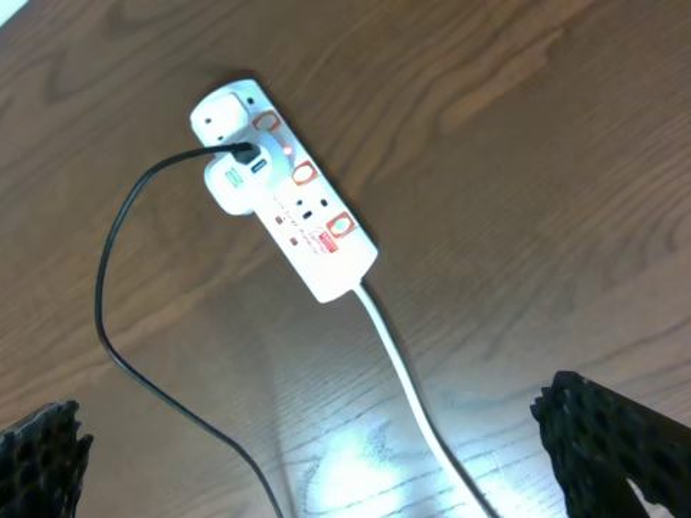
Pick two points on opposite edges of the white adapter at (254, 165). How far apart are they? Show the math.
Actual size ~ 20.7 cm
Opposite edges: (205, 97), (346, 291)
Apparent size = sqrt((346 - 205)**2 + (291 - 97)**2) = 240 px
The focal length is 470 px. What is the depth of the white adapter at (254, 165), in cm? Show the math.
Distance from the camera = focal length * actual size / apparent size = 470 * 20.7 / 240 = 40.5 cm
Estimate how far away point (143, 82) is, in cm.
44.1
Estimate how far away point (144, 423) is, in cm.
45.7
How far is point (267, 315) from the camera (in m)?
0.429
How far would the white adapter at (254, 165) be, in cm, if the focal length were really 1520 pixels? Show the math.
Distance from the camera = focal length * actual size / apparent size = 1520 * 20.7 / 240 = 131.1 cm
